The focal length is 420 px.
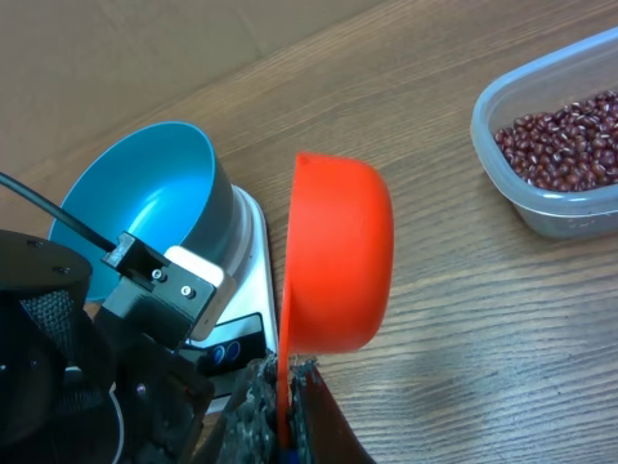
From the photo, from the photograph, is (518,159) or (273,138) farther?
(273,138)

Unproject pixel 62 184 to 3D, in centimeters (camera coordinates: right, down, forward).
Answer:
(-35.9, -6.8, 59.1)

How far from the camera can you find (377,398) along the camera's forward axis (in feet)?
0.927

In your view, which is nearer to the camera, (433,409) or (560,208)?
(560,208)

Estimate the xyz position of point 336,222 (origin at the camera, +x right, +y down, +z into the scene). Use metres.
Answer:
(0.006, -0.002, 0.100)

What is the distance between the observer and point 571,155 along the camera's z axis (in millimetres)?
270

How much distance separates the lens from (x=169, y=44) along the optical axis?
528 millimetres

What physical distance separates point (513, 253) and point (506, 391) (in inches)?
3.70

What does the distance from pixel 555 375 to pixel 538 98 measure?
0.183 meters

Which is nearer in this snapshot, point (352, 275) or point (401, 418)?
point (352, 275)

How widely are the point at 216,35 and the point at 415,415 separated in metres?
0.484

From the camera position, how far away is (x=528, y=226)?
0.303 meters

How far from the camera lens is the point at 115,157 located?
0.379 m

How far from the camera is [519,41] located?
0.394 metres

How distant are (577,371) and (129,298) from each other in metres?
0.259

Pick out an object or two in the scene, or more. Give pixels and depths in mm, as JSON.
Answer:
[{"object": "red-brown beans", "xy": [612, 123], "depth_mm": 272}, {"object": "bowl", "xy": [148, 193], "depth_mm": 404}, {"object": "empty orange scoop", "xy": [334, 251], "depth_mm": 98}]

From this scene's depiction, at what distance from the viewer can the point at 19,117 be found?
1.928ft

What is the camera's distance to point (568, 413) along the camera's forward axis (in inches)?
9.48
